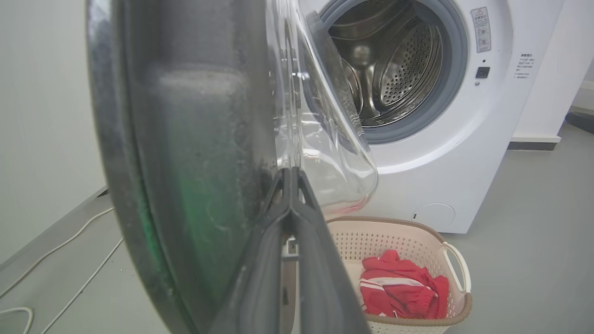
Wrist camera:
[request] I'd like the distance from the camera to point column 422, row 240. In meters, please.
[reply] Approximately 0.548 meters.
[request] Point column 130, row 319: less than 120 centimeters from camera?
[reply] Yep.
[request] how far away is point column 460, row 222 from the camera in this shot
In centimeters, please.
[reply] Close to 64.4 centimeters.
